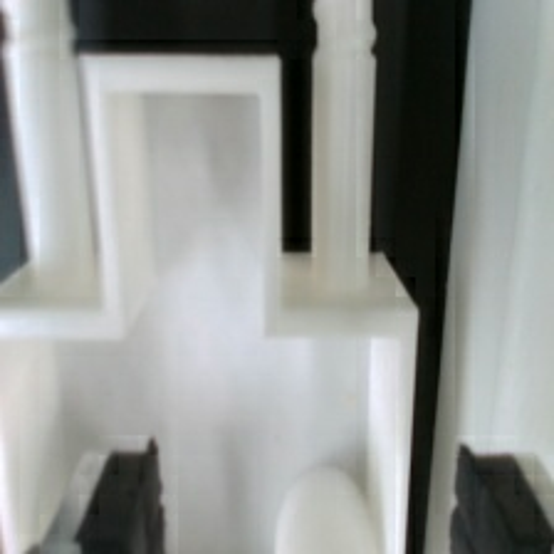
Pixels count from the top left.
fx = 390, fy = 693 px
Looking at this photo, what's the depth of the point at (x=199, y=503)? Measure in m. Depth: 0.125 m.
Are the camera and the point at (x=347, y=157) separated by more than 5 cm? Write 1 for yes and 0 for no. 1
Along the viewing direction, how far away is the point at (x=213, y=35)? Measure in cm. I'd estimate 10.3 cm.
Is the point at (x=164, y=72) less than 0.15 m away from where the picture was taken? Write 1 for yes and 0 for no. 1
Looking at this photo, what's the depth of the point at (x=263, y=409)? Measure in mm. The depth is 121 mm.
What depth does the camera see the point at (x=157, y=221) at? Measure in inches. Estimated at 4.4 in.
